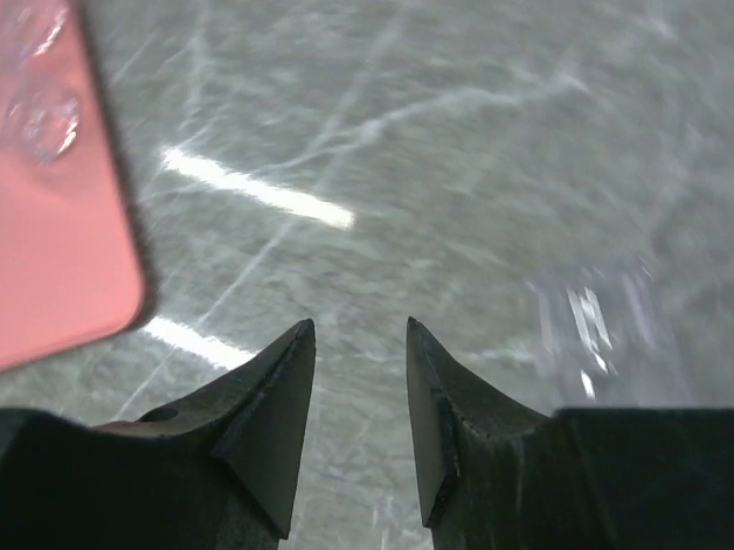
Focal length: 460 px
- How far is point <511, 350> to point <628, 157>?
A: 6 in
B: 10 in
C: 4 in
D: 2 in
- A
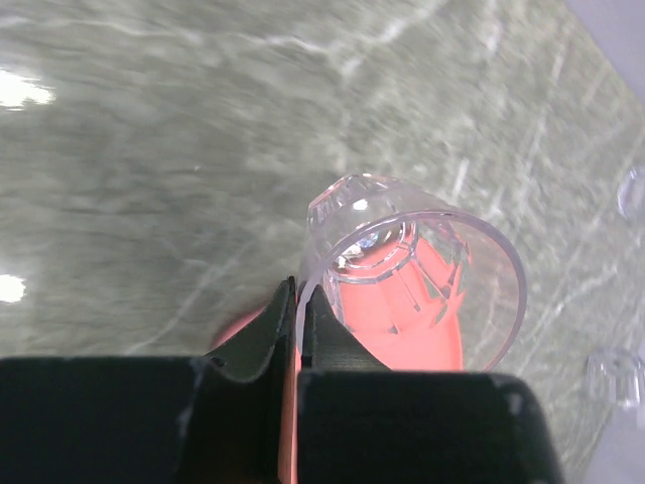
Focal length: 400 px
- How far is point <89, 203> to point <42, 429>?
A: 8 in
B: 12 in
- A
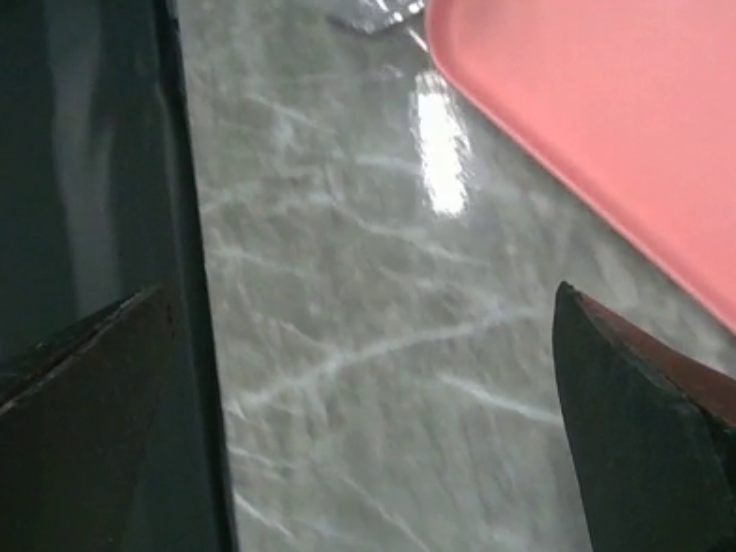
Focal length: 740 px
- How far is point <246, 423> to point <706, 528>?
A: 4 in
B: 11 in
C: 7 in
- B
